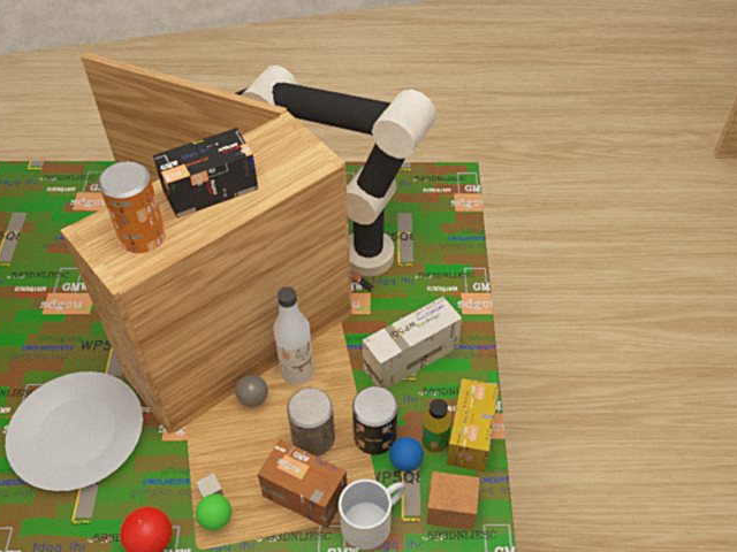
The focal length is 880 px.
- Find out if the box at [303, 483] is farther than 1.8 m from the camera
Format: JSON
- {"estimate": false}
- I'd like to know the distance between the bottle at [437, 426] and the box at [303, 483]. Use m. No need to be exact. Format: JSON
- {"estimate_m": 0.2}
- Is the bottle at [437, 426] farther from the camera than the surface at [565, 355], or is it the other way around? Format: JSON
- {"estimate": "surface at [565, 355]"}
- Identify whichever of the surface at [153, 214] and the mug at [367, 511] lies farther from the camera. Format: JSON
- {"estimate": "mug at [367, 511]"}
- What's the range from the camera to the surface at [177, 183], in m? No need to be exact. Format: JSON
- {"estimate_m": 1.2}
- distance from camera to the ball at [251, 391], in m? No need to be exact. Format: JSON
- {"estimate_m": 1.5}
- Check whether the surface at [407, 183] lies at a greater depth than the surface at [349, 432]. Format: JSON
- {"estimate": true}
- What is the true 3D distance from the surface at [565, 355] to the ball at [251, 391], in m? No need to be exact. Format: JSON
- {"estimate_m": 1.4}
